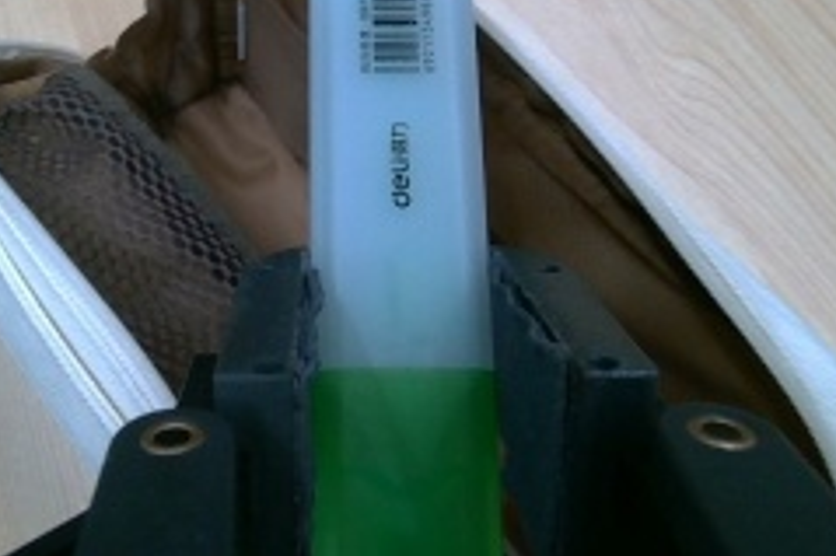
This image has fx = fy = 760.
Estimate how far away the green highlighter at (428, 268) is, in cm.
8.1
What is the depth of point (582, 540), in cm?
7.3
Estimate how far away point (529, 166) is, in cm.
15.6
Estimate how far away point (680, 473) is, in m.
0.063
